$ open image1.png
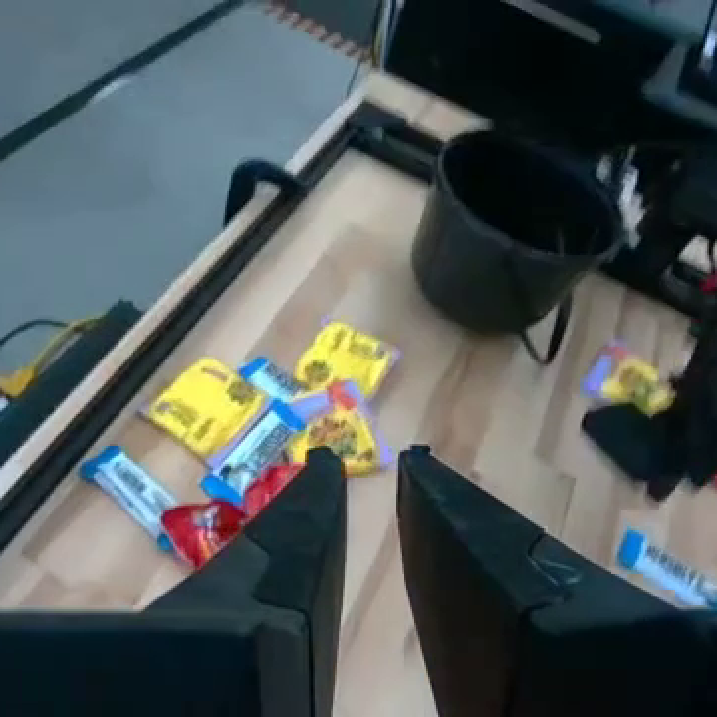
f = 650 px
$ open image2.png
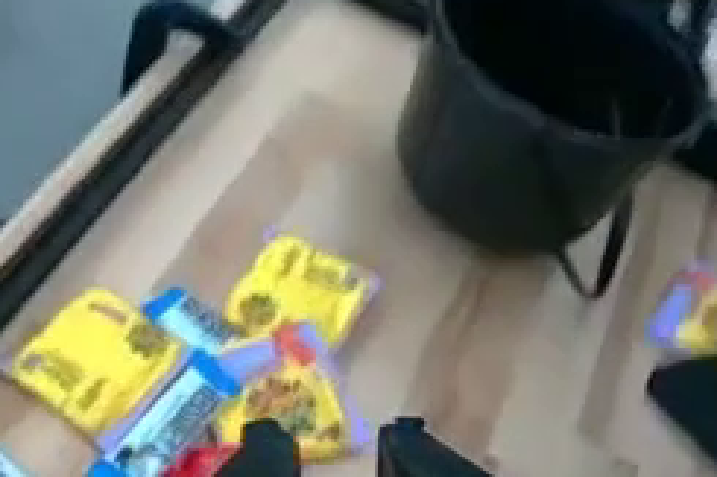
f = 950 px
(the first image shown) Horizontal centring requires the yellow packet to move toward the right.
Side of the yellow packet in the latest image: left.
